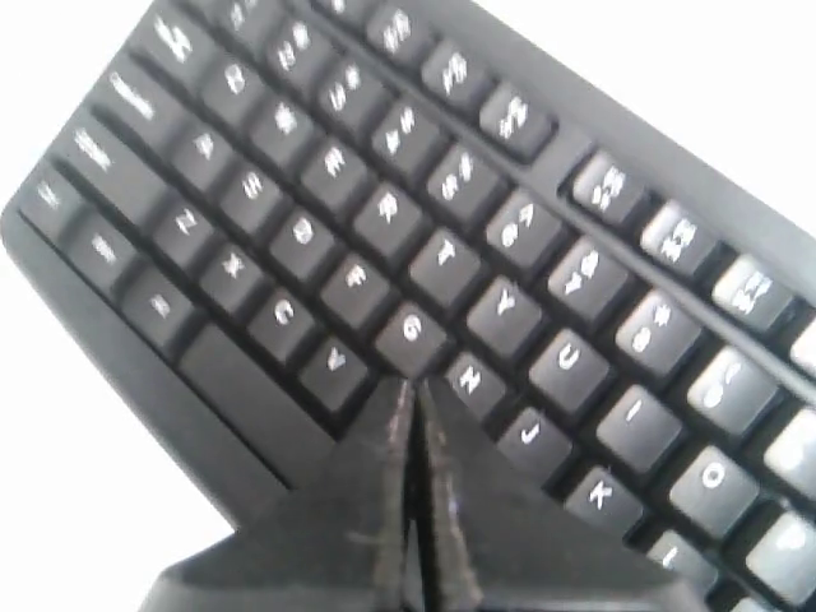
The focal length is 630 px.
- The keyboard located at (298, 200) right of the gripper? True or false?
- false
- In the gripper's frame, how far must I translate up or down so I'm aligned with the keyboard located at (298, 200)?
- 0.035 m up
